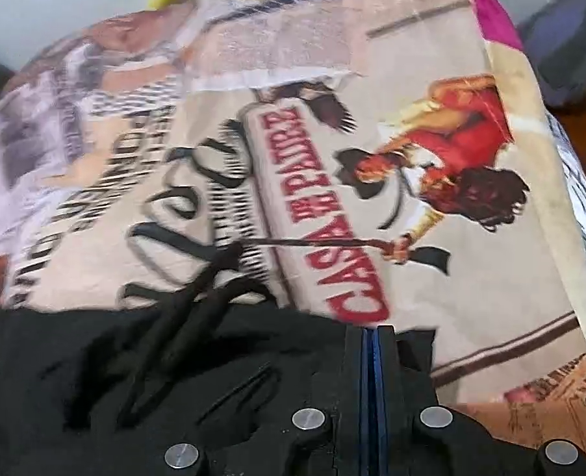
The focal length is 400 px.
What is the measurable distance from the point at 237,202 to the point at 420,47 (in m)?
0.251

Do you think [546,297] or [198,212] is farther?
[198,212]

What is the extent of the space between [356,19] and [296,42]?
7.2cm

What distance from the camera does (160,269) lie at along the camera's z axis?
10.04 inches

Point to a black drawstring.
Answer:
[185,317]

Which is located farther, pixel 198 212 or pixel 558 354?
pixel 198 212

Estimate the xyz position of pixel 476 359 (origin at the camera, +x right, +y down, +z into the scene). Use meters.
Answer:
(0.095, 0.065, 0.187)

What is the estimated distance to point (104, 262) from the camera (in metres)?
0.256

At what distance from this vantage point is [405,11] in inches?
15.14

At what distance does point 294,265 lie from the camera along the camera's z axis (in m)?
0.256

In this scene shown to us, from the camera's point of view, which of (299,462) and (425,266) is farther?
(425,266)

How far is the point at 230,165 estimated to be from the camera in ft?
1.103

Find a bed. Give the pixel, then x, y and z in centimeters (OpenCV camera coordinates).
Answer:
(438, 226), at (9.9, -0.8, 25.9)

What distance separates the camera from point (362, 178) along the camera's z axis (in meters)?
0.310

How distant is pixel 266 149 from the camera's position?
353 millimetres

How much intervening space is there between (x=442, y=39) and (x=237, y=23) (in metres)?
0.234

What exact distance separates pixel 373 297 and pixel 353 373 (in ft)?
0.466

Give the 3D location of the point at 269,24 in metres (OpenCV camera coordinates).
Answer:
(-0.034, -0.243, 0.412)

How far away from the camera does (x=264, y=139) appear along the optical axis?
1.185 feet
